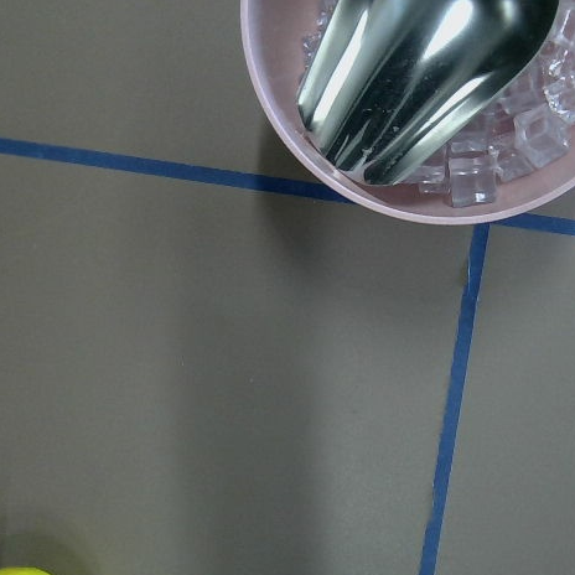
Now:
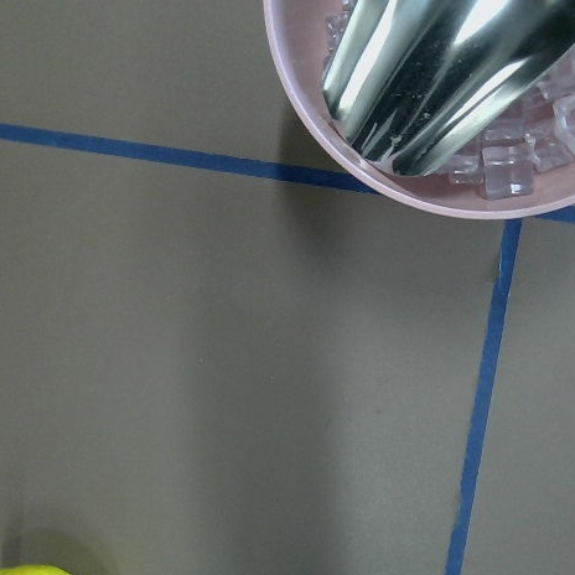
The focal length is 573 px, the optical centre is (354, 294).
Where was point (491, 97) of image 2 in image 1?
[455, 110]
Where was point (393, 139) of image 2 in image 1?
[364, 151]
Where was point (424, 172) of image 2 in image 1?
[393, 181]
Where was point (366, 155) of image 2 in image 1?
[339, 165]
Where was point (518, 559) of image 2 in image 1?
[490, 554]
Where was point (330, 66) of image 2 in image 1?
[304, 82]
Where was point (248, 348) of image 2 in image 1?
[228, 352]
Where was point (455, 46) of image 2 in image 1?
[421, 64]
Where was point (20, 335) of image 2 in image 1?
[5, 341]
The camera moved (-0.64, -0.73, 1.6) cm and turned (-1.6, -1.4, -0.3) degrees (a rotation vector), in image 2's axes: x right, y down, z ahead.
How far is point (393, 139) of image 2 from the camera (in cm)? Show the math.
In image 1: (364, 151)
Lens distortion: small
Corrected for the turn = (364, 151) rotated by (1.6, 1.4, 0.3) degrees = (379, 134)
Disparity in x = 379 - 393 = -14 px
Pixels from centre = 379 - 354 = 25 px
Depth = (focal length × move right - pixels from centre × move ahead) / disparity = (573 × (-0.64) - 25 × 1.6) / (-14) = (-366.72 - 40) / (-14) = -406.72 / (-14) = 29.1 cm
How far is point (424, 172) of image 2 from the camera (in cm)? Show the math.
In image 1: (393, 181)
Lens distortion: small
Corrected for the turn = (393, 181) rotated by (1.6, 1.4, 0.3) degrees = (408, 164)
Disparity in x = 408 - 424 = -16 px
Pixels from centre = 408 - 354 = 54 px
Depth = (focal length × move right - pixels from centre × move ahead) / disparity = (573 × (-0.64) - 54 × 1.6) / (-16) = (-366.72 - 86.4) / (-16) = -453.12 / (-16) = 28.3 cm
